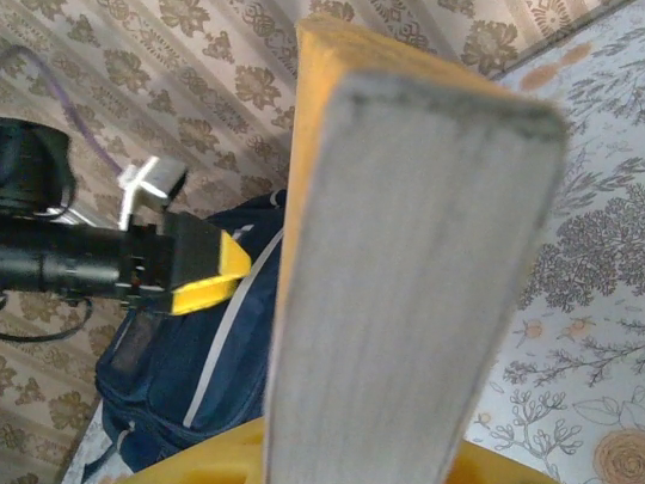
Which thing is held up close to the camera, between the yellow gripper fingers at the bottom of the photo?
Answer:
A block with a pale grey-white face
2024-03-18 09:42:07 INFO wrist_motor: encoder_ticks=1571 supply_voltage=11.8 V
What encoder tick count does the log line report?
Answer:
The log line reports an encoder tick count of 1571.
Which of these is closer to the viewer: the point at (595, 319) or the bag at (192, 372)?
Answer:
point at (595, 319)
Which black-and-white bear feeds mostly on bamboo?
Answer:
The giant panda
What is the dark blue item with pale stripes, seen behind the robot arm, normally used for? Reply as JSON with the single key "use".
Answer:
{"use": "carrying belongings"}
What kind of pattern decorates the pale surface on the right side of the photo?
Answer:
Plants and flowers
